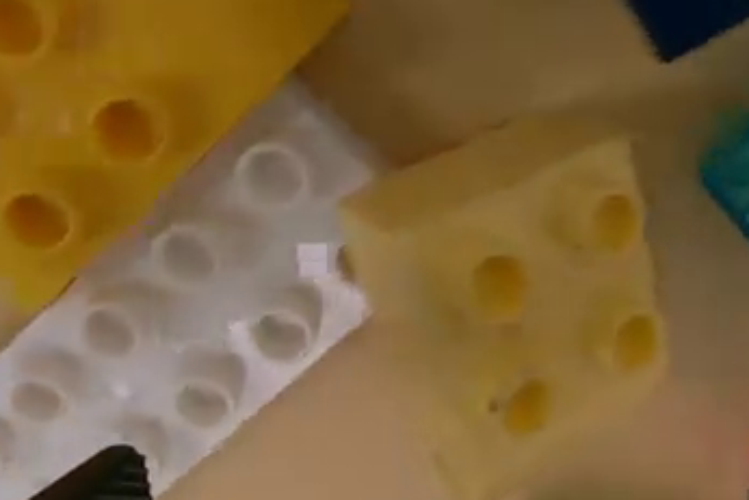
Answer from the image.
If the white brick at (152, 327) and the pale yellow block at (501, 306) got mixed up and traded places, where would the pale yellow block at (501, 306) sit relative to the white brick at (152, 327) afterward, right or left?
left
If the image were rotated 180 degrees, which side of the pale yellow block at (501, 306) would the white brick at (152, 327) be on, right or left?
right
